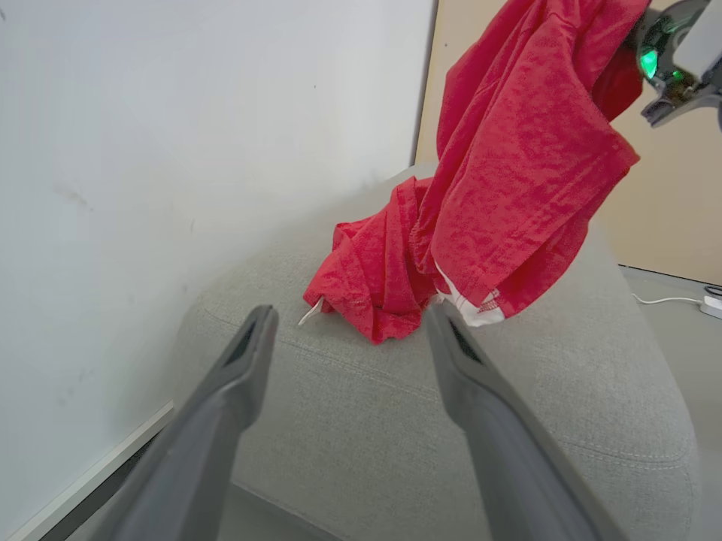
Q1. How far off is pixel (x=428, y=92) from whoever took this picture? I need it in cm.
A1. 149.8

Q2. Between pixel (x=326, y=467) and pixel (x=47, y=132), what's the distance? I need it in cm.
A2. 44.3

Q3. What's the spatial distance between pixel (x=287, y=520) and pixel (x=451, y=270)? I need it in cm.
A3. 43.2

